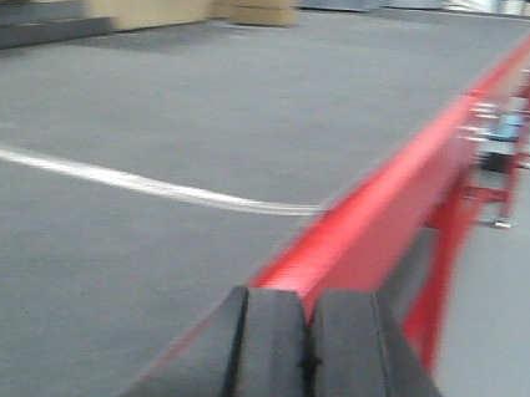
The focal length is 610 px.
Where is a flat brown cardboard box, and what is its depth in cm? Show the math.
Position in the image: (253, 5)
Endpoints: (229, 3), (295, 7)
Apparent size = sqrt((295 - 229)^2 + (7 - 3)^2) = 66 px
Actual size ≈ 19.6 cm
Distance = focal length * actual size / apparent size = 610 * 19.6 / 66 = 181.2 cm
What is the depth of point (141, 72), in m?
0.979
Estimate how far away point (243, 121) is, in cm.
77.4
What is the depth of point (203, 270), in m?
0.408
